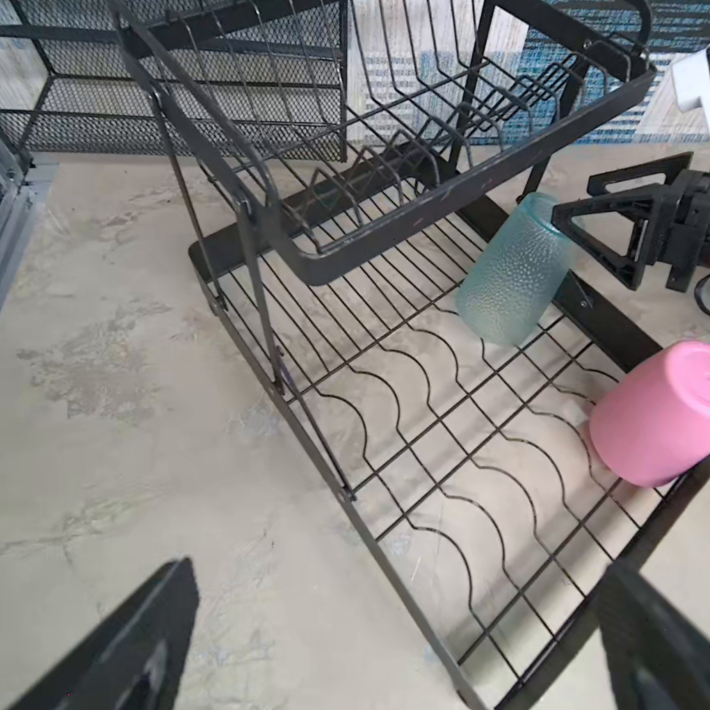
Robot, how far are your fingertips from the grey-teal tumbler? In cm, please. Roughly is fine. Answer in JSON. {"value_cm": 35}
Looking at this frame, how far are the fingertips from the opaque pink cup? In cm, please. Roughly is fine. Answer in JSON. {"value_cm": 29}
